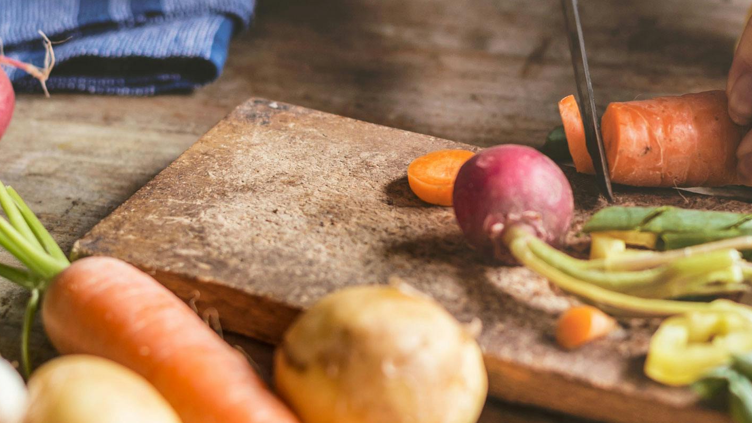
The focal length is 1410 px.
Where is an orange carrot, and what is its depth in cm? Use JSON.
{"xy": [662, 140], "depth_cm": 58.0}
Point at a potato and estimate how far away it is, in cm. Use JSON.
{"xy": [382, 376], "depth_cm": 44.8}
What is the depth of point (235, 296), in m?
0.513
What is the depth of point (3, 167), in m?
0.613
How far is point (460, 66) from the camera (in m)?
0.699
